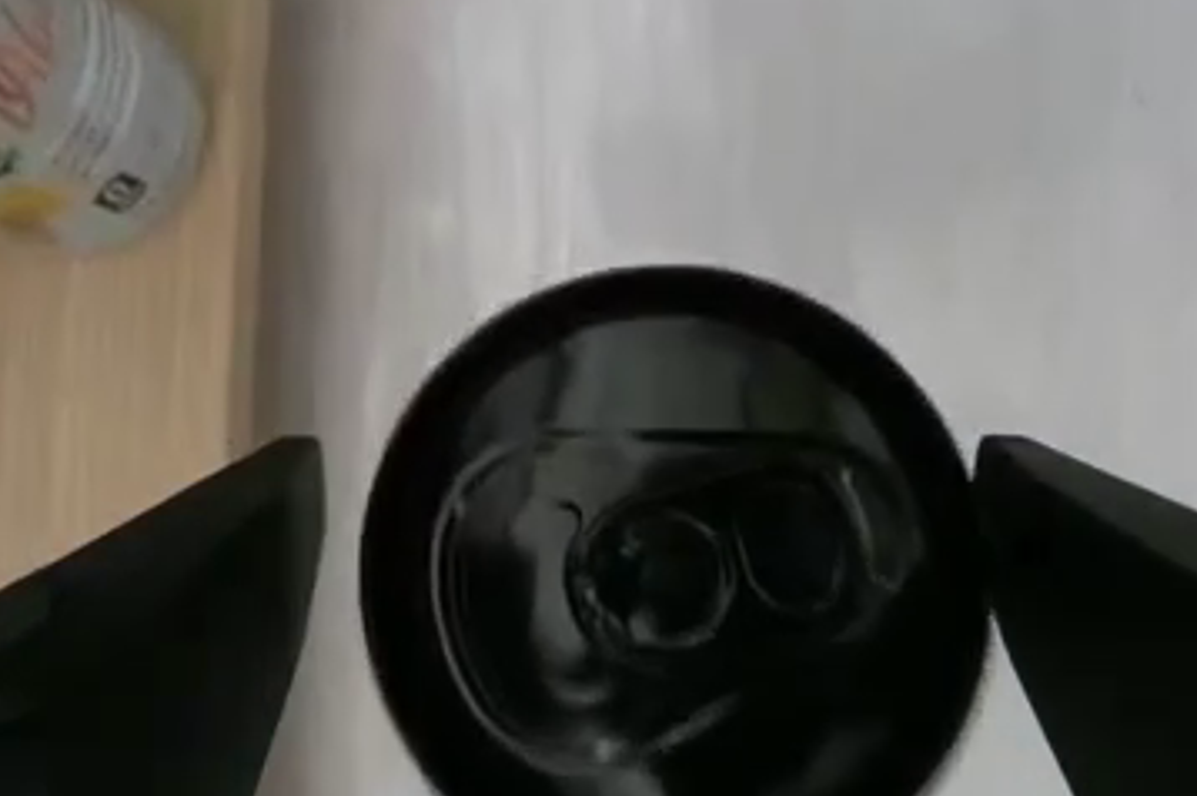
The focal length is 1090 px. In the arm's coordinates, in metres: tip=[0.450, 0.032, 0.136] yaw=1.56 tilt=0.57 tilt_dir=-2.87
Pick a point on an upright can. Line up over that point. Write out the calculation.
Upright can: pixel (670, 570)
Spot straight below the gripper: (638, 479)
Offset right in the image ≈ 0.004 m
Offset up in the image ≈ -0.008 m
Image right, in the arm's axes = (cos(yaw), sin(yaw)) = (cos(1.56), sin(1.56)) = (0.011, 1.000)
Image up, in the arm's axes = (-sin(yaw), cos(yaw)) = (-1.000, 0.011)
Move = offset right · image right + offset up · image up = 0.004 · (0.011, 1.000) + (-0.008) · (-1.000, 0.011) = (0.008, 0.004) m
Target = tip + move = (0.450, 0.032) + (0.008, 0.004) = (0.458, 0.036) m
Distance to move = √(0.008² + 0.004²) = 0.009 m
Lined up to begin with (within 0.02 m)? 0.009 < 0.02, so yes
